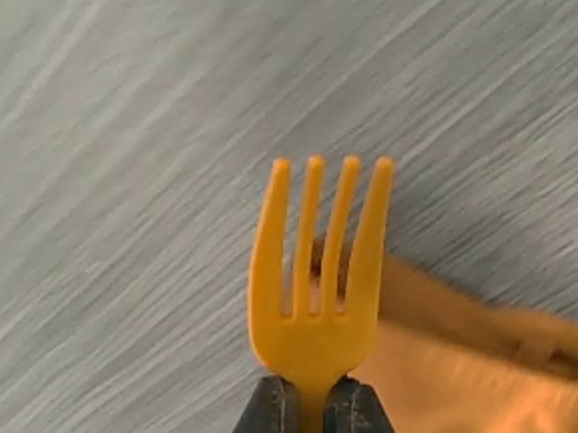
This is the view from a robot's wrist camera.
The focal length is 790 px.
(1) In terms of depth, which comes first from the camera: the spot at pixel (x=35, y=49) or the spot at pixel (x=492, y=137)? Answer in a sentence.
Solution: Out of the spot at pixel (x=35, y=49) and the spot at pixel (x=492, y=137), closest to the camera is the spot at pixel (x=492, y=137).
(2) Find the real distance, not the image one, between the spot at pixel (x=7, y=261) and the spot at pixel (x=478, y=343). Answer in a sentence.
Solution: A string stretched from the spot at pixel (x=7, y=261) to the spot at pixel (x=478, y=343) would measure 17.4 centimetres.
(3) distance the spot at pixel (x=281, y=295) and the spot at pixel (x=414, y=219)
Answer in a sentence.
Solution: The Euclidean distance from the spot at pixel (x=281, y=295) to the spot at pixel (x=414, y=219) measures 7.3 centimetres.
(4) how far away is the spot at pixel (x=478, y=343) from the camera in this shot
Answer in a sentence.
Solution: The range from the camera to the spot at pixel (x=478, y=343) is 19.1 centimetres.
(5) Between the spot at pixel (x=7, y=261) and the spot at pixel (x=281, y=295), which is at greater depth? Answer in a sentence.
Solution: Out of the spot at pixel (x=7, y=261) and the spot at pixel (x=281, y=295), the one further from the camera is the spot at pixel (x=7, y=261).
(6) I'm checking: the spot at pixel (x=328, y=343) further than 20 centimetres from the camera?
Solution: No.
